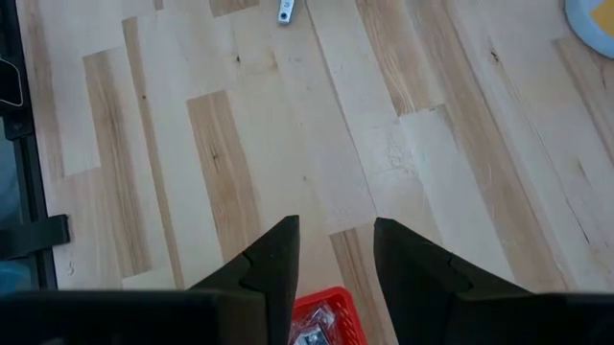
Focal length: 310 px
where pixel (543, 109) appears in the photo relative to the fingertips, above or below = above
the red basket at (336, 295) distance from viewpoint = 0.205 meters
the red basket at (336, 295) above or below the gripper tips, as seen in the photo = below
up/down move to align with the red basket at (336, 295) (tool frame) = down by 0.091 meters
